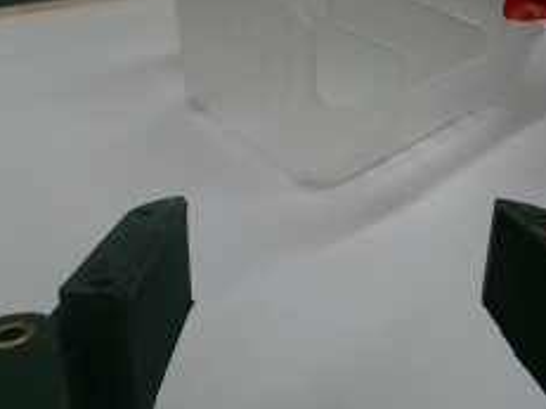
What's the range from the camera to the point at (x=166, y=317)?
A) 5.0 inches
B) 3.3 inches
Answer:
B)
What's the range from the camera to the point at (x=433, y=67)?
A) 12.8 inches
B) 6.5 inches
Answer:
A)
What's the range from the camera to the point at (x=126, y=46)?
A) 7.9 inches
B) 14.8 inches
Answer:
B)
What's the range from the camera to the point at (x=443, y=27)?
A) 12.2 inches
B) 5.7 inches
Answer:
A)
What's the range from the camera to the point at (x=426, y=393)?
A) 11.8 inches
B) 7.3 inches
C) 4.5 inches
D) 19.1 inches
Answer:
B)
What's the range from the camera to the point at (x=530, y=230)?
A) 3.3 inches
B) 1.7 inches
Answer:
A)
